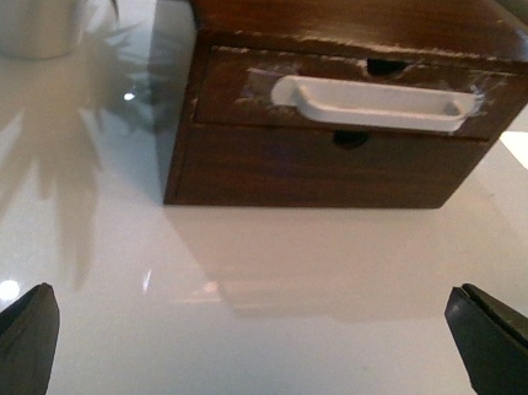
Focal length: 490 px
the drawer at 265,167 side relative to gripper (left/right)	Right
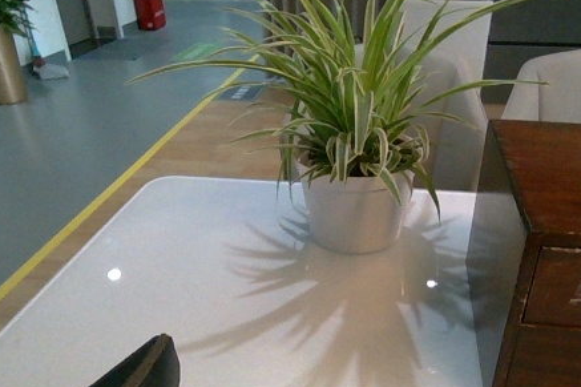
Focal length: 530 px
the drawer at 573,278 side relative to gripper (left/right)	Right
